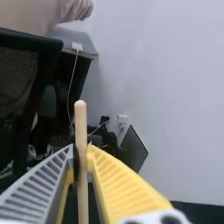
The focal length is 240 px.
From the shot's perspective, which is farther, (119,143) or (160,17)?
(119,143)

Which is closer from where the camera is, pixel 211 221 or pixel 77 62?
pixel 211 221

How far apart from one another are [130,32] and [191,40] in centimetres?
57.6

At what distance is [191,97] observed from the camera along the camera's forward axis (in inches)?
42.15

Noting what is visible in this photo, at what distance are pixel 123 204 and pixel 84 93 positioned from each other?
5.869 feet

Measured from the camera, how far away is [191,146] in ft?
3.428

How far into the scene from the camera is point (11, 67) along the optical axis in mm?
564

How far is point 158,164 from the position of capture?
1257 mm

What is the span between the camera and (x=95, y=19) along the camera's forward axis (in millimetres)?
1624

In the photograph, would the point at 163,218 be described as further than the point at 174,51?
No

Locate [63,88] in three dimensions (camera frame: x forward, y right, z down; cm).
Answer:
(178.0, -36.9, -18.3)

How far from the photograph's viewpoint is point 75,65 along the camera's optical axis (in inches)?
66.82

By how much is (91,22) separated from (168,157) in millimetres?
1036

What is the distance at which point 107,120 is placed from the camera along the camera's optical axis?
1.897 meters

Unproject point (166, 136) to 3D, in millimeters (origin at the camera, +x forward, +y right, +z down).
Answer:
(1214, 267, 122)

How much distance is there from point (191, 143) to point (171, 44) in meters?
0.506

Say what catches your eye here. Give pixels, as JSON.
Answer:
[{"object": "single wooden chopstick", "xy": [80, 115]}]

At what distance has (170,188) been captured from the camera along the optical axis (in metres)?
1.153
